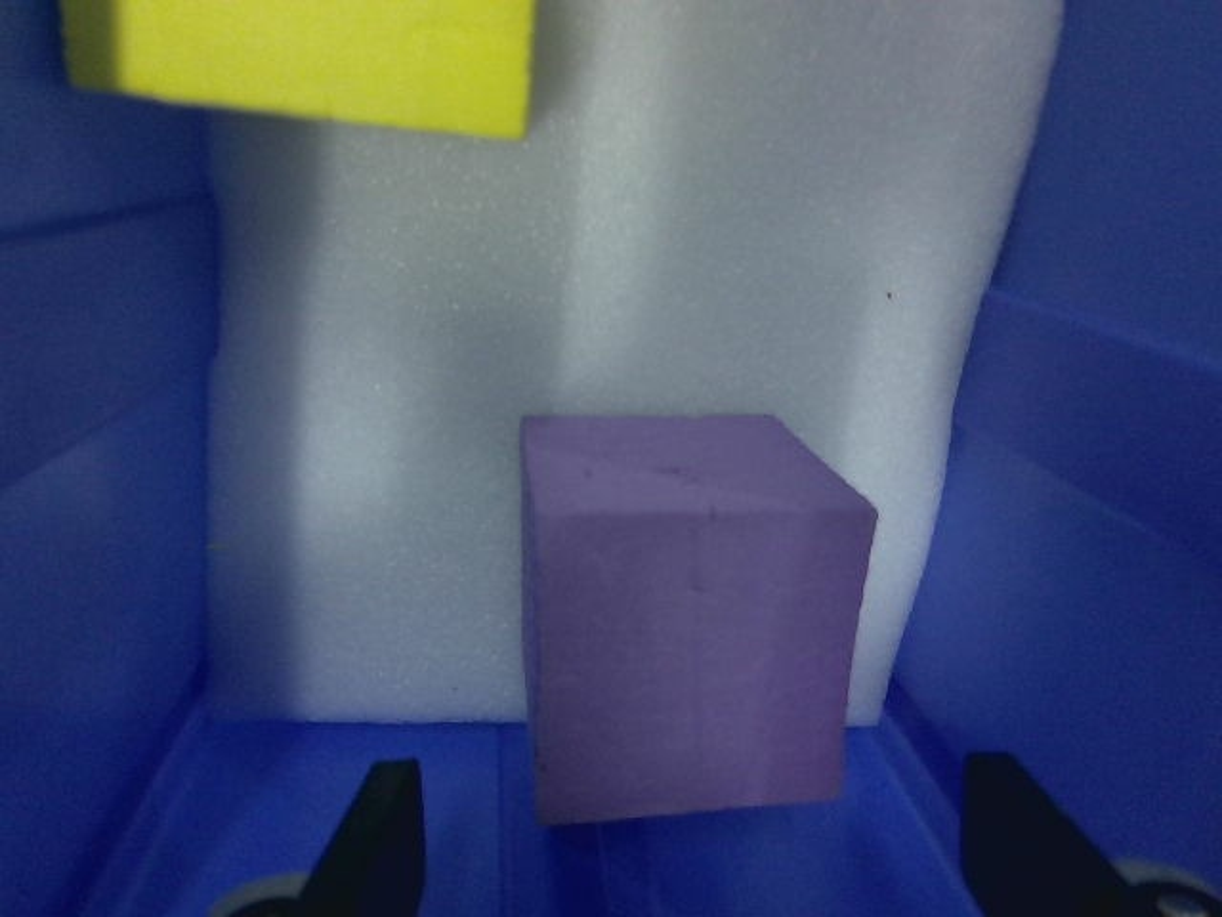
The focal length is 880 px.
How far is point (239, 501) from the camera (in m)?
0.199
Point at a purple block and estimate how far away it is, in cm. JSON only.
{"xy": [697, 549], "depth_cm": 15.4}
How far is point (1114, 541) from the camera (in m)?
0.162
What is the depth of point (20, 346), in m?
0.117
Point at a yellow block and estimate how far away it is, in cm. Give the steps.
Pixel: (430, 65)
Edges: (69, 68), (527, 68)
Span in the image = 527 - 69 = 458 px
True span ≈ 6.2 cm
Distance from the camera = focal length * true span / span in the image = 880 * 6.2 / 458 = 11.9 cm
